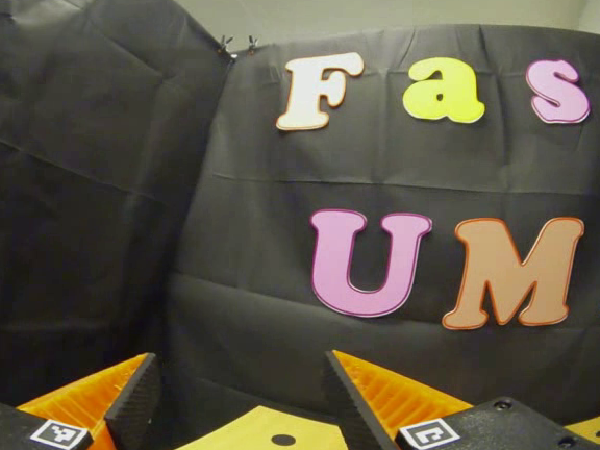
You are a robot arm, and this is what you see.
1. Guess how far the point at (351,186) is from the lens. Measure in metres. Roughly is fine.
Approx. 0.87 m
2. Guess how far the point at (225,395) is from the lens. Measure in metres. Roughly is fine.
Approx. 0.81 m
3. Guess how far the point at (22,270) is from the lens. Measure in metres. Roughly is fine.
Approx. 0.45 m
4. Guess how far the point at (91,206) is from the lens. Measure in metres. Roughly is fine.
Approx. 0.62 m
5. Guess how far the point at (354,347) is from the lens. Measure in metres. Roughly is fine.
Approx. 0.76 m
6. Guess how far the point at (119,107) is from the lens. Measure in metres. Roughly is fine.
Approx. 0.67 m
